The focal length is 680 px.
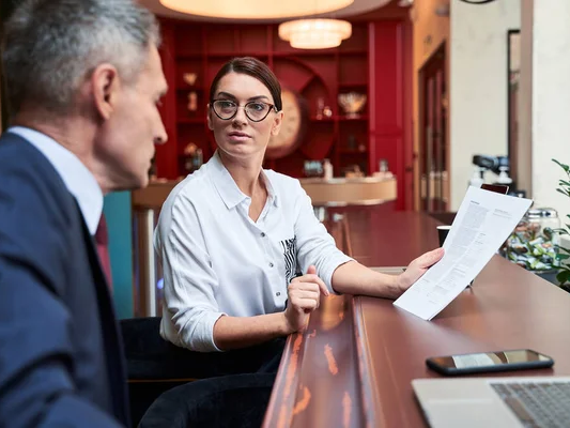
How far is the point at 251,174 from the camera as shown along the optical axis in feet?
6.47

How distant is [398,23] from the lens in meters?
10.2

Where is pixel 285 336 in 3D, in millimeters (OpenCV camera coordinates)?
(0, 292, 1627)

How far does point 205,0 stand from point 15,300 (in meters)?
6.71

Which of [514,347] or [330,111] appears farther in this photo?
[330,111]

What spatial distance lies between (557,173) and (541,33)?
627 millimetres

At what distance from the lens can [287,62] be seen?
34.5 ft

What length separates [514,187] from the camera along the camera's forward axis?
3479 mm

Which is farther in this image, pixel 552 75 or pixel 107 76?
pixel 552 75

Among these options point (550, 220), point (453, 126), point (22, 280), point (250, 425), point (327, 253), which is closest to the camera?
point (22, 280)

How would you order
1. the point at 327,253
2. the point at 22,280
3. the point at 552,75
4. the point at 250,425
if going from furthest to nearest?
the point at 552,75 > the point at 327,253 > the point at 250,425 > the point at 22,280

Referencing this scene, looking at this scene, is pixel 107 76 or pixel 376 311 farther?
pixel 376 311

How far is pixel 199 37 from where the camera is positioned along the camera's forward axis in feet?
34.4

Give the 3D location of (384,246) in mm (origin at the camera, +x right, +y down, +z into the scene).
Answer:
(354, 116, 2423)

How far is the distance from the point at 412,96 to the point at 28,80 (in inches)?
378

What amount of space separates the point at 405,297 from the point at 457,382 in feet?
1.94

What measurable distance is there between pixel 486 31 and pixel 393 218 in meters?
2.67

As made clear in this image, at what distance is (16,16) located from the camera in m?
0.88

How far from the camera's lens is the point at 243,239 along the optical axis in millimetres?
1870

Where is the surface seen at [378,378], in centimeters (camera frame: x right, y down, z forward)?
(14, 25, 103)

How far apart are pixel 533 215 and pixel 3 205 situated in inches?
82.6

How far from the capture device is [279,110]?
2028 mm

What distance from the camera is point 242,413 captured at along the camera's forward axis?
135 cm
